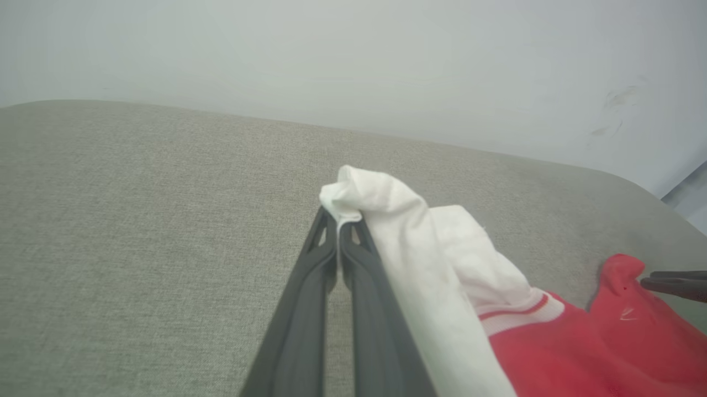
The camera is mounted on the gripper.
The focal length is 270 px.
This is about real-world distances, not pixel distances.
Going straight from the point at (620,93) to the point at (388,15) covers 23.3 in.
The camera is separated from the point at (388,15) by 18.5 in.
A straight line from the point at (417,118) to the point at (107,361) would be 23.5 in long.
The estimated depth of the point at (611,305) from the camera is 9.1 in.
